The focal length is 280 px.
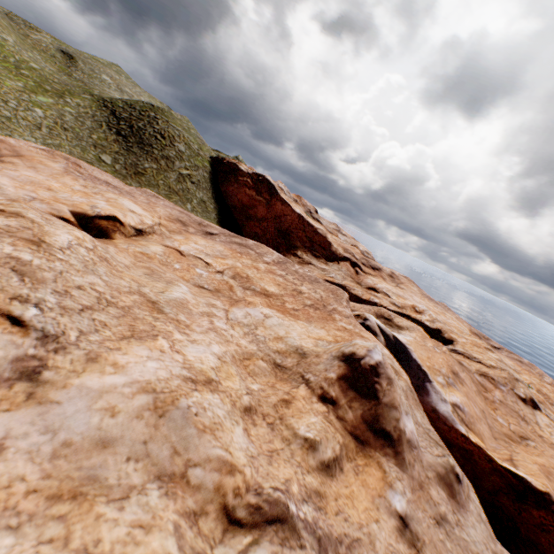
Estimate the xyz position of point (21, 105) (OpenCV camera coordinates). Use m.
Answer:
(-25.69, -17.23, 28.72)

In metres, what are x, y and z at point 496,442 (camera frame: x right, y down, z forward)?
(15.13, 11.41, 19.34)

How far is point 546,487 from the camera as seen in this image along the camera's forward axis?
15231 millimetres

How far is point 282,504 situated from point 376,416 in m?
6.79

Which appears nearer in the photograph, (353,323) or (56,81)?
(353,323)

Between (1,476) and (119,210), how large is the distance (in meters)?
18.6

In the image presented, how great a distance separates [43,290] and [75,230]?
5.15 m

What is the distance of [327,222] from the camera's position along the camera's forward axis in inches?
2401

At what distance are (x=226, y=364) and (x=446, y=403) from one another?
15596mm

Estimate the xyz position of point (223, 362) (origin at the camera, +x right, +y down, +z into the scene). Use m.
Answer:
(-2.36, 3.78, 12.50)

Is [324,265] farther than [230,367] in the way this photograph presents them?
Yes

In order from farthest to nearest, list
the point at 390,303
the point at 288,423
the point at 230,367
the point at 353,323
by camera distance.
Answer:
the point at 390,303 → the point at 353,323 → the point at 230,367 → the point at 288,423

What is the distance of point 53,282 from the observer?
33.5ft

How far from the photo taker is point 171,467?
7.35m

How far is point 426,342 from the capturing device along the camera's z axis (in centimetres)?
2367

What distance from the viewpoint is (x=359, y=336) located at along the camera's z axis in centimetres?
2001

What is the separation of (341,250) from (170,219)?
2735 cm

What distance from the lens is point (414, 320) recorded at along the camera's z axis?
33.0 meters

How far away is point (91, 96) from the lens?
40.0m

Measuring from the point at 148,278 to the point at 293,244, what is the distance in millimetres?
27135

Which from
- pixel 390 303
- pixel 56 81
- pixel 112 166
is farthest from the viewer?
pixel 56 81

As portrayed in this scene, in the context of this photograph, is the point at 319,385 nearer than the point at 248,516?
No

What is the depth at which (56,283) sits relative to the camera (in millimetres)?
10278
